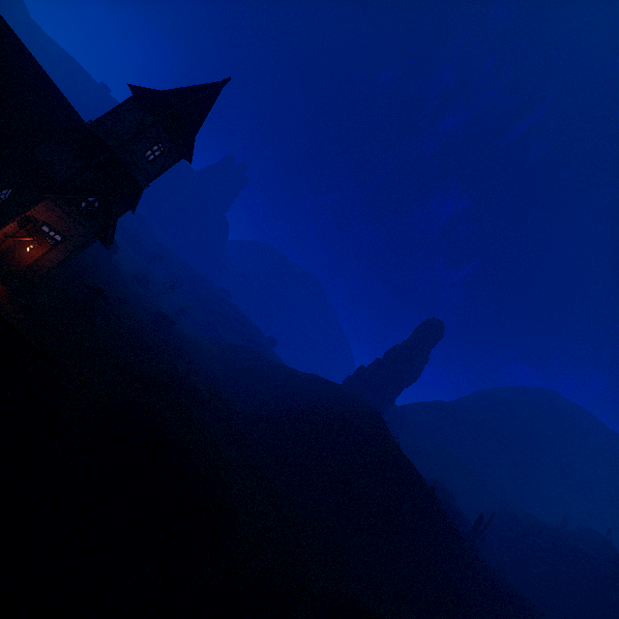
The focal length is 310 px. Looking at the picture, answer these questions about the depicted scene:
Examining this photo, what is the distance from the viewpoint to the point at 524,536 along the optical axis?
154ft

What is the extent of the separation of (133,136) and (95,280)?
20966mm

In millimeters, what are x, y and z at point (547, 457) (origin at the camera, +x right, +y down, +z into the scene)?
(61481, 38285, 79812)

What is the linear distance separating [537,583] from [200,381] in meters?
49.7

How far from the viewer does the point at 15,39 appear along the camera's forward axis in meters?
18.8

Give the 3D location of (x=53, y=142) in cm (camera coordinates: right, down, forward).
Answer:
(-1572, -1025, 1902)

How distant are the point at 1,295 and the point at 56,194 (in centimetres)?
603

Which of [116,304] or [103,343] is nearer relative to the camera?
[103,343]

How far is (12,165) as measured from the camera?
1841 centimetres

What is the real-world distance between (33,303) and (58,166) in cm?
817

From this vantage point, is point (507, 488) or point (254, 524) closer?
point (254, 524)

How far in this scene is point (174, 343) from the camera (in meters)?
44.6

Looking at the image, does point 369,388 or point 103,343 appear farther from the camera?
point 369,388

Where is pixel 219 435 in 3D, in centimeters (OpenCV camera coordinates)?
(-765, 1068, 2619)

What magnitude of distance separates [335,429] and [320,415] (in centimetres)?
292

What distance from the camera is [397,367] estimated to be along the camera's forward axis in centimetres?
6919

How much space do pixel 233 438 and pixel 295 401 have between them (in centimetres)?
2048

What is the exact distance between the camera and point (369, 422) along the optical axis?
132 ft

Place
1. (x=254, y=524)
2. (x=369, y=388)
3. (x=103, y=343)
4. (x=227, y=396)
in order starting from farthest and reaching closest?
(x=369, y=388), (x=227, y=396), (x=103, y=343), (x=254, y=524)

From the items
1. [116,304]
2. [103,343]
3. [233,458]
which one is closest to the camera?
[103,343]

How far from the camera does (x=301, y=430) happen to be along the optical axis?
1385 inches

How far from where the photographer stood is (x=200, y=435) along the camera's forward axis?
22.6m

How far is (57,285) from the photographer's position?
951 inches
